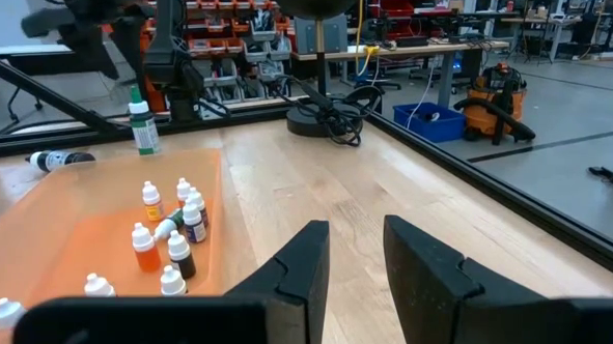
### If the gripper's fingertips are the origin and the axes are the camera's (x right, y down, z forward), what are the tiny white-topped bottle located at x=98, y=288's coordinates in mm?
(-176, 68, 133)

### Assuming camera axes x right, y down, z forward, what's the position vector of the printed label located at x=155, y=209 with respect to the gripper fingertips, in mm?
(-207, 26, 276)

